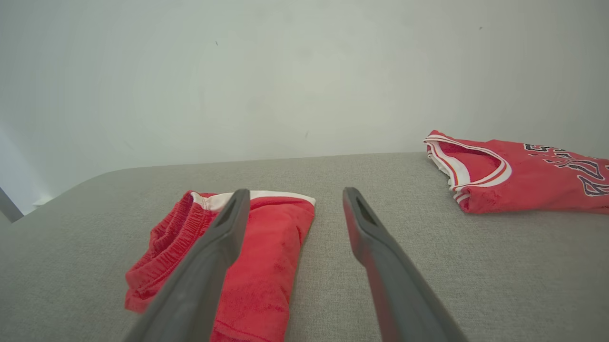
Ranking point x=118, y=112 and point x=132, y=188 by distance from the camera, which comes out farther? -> point x=118, y=112
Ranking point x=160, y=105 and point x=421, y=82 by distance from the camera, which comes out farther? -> point x=160, y=105
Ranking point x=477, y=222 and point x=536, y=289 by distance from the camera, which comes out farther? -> point x=477, y=222
